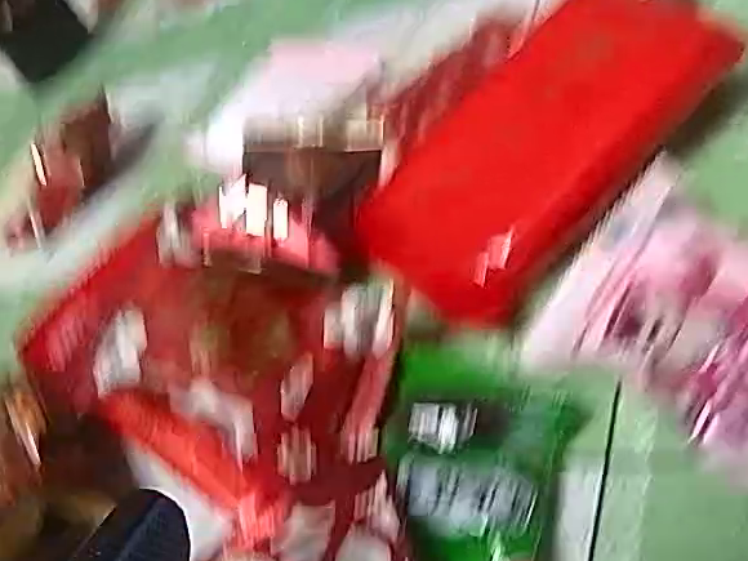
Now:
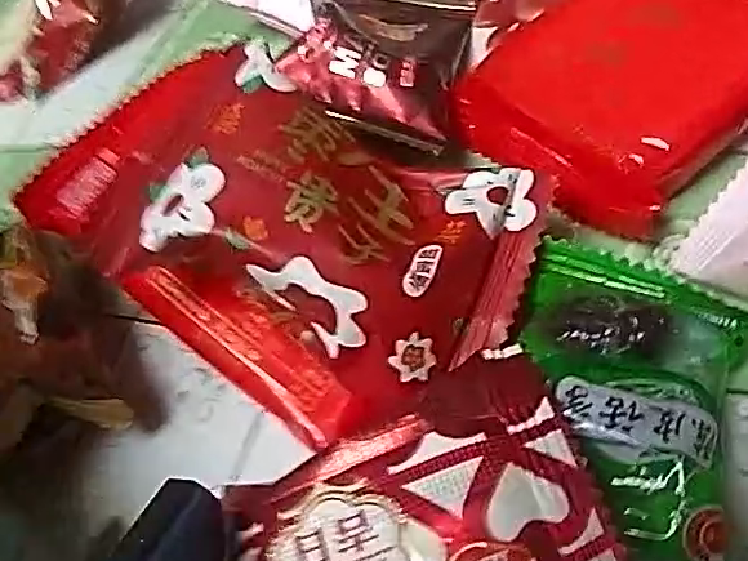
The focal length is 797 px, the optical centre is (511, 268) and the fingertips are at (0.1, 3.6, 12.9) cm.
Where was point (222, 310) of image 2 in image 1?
[165, 429]
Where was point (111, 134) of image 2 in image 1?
[83, 289]
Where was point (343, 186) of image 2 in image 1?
[237, 330]
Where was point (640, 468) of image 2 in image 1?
[458, 535]
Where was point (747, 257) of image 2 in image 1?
[570, 344]
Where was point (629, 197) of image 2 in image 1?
[479, 302]
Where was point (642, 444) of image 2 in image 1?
[461, 515]
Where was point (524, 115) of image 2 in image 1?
[398, 239]
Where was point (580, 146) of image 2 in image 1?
[439, 262]
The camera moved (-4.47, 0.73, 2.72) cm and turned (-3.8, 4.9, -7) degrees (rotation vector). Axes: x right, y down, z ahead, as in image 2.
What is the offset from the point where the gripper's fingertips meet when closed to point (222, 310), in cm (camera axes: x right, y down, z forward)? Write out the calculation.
Same point in image 1: (165, 429)
Lens distortion: too large to triangulate
Depth ≈ 13.6 cm
Right of the camera ≈ -5.2 cm
Down from the camera ≈ 0.7 cm
From the fingertips = (right, down, depth) - fingertips = (-5.2, 0.7, 13.6) - (0.1, 3.6, 12.9) = (-5.3, -2.9, 0.7) cm
Would the fingertips close on that exact spot? no
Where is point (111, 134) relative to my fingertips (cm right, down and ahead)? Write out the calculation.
Same point in image 1: (83, 289)
Lens distortion: too large to triangulate
Depth ≈ 16.1 cm
Right of the camera ≈ -9.0 cm
Down from the camera ≈ -3.0 cm
From the fingertips = (right, down, depth) - fingertips = (-9.0, -3.0, 16.1) - (0.1, 3.6, 12.9) = (-9.1, -6.6, 3.2) cm
Would the fingertips close on that exact spot? no
